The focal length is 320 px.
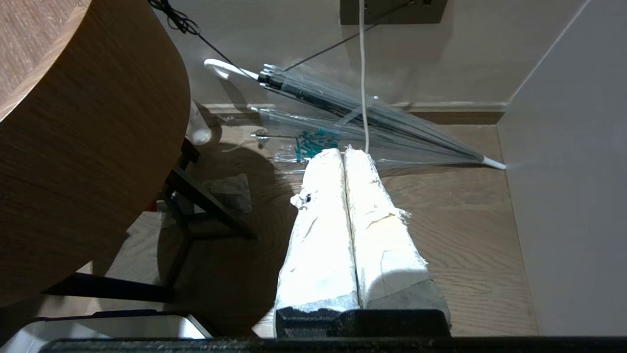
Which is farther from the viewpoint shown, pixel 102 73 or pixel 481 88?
pixel 481 88

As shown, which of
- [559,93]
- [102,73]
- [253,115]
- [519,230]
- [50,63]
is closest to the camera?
[50,63]

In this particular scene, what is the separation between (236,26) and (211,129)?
1.238ft

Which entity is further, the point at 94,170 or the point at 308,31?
the point at 308,31

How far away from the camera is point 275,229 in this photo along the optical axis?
77.9 cm

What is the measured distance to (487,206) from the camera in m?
0.757

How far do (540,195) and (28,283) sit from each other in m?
0.809

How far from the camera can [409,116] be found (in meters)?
0.724

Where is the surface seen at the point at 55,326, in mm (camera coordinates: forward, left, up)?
(462, 380, -217)

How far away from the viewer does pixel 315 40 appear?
613 mm

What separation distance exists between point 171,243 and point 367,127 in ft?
1.823

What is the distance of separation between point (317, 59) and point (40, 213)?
55.4cm

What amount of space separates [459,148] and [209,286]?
684mm

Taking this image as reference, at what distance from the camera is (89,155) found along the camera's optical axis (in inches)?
9.59

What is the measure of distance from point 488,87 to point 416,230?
374mm

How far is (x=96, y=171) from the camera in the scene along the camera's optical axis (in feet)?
0.836

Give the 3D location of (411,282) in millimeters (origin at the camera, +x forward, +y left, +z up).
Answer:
(72, -23, -24)

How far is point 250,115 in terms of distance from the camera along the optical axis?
35.07 inches

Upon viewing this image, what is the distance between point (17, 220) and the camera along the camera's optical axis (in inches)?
8.80

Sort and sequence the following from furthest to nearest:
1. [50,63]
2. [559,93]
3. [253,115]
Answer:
[253,115], [559,93], [50,63]

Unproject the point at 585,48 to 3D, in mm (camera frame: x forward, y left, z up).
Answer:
(511, -453, 218)

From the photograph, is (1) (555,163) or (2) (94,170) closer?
(2) (94,170)

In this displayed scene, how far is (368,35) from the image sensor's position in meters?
0.592
